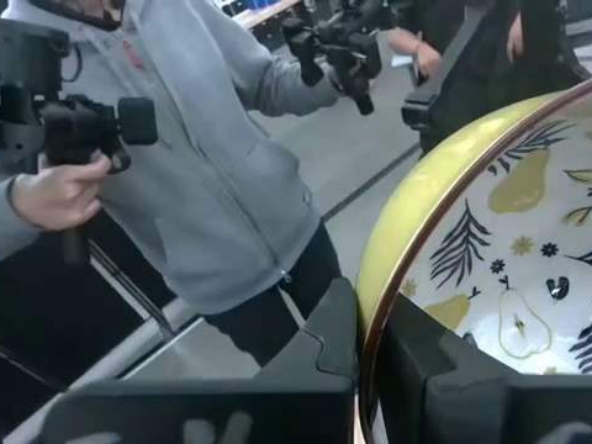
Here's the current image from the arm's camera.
Depth to the spot at pixel (x=585, y=183), please. Answer in cm.
12.9

depth check: the spot at pixel (x=376, y=415) beyond the spot at pixel (x=374, y=172)?
No.

What is the direct line distance between the spot at pixel (x=209, y=133) and the spot at pixel (x=452, y=234) (cm)?
50.0

Quick check: how far is the spot at pixel (x=374, y=172) from the spot at pixel (x=254, y=246) (cm)?
196.5

How far is the spot at pixel (x=123, y=348) from where the picture was taken (cm)?
217.0

Please determine whether the spot at pixel (x=209, y=133) is closer to the camera than the spot at pixel (x=452, y=234).
No.

So is the spot at pixel (x=254, y=246) further from the camera than 30cm, would you say?
Yes.

How far is it from the spot at pixel (x=123, y=348) over to the spot at pixel (x=585, y=183) (cm)?
237.6

